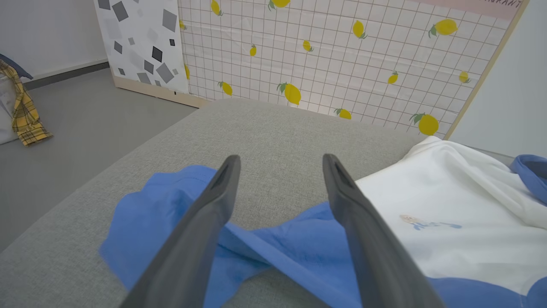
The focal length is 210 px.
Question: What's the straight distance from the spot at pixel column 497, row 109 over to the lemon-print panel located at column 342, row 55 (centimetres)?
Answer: 69.0 centimeters

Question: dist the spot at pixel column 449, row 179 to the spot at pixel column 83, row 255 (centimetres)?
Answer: 42.8 centimeters

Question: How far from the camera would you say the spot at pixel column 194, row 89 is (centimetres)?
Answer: 110.6 centimeters

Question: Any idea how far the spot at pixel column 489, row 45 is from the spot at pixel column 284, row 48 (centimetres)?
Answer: 72.3 centimeters

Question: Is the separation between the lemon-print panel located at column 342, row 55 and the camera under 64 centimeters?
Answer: no

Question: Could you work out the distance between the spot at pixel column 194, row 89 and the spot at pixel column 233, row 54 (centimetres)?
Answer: 30.8 centimeters

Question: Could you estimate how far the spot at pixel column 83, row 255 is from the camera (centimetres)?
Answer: 17.8 centimeters

